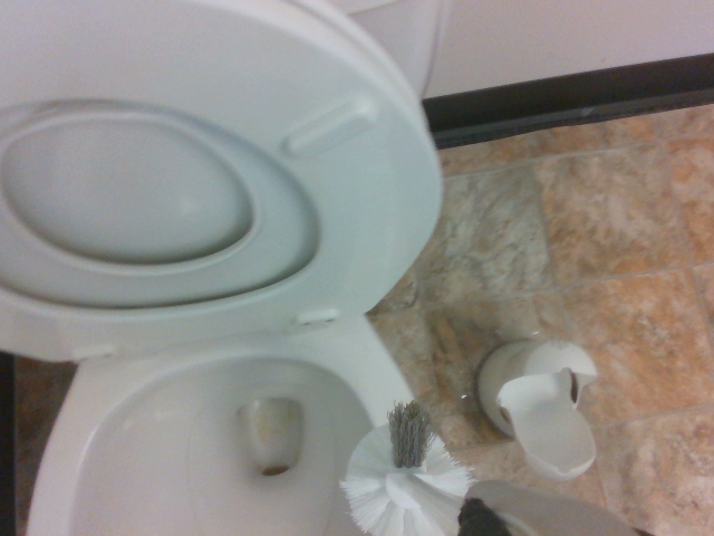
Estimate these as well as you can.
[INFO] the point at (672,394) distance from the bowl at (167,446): 649 mm
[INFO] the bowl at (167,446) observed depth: 720 mm
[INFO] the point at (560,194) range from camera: 1001 mm
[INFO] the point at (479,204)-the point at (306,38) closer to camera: the point at (306,38)
